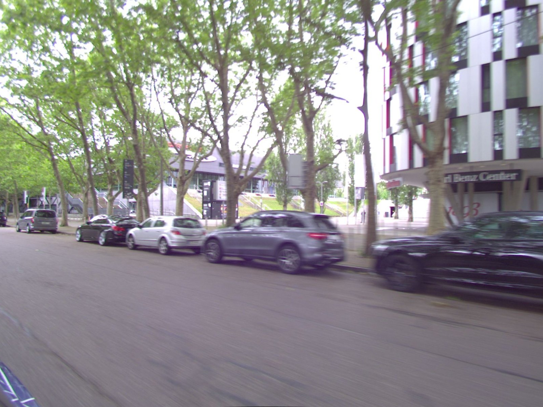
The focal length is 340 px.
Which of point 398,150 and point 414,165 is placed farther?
point 398,150

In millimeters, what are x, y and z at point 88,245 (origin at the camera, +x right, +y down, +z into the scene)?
(-8670, 1911, 15961)

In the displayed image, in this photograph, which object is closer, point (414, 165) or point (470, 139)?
point (470, 139)

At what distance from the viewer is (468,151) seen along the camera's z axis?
22443 mm

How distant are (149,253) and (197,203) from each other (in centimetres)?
5504

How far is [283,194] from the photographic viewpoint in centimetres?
5184

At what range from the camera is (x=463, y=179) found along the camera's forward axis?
898 inches

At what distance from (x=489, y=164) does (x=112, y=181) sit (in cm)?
3808

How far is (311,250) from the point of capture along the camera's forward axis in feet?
27.5

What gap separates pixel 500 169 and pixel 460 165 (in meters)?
3.22

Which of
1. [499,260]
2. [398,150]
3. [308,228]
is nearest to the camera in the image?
[499,260]

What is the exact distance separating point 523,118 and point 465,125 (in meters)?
3.06

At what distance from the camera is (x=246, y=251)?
965cm

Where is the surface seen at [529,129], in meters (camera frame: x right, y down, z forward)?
(15.70, -4.36, 20.73)

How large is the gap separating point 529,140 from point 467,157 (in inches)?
132

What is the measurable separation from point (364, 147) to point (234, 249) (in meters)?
5.05

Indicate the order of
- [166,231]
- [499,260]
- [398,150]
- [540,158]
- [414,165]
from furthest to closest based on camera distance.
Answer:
[398,150] → [414,165] → [540,158] → [166,231] → [499,260]

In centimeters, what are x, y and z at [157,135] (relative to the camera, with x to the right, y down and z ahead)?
(-1356, -784, 4022)

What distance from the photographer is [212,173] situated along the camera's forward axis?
77.2 metres

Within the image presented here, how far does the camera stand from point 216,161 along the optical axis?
254 feet

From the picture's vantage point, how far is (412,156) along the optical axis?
2570 centimetres

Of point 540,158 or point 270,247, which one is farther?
point 540,158

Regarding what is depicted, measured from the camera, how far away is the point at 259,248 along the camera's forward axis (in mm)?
9271
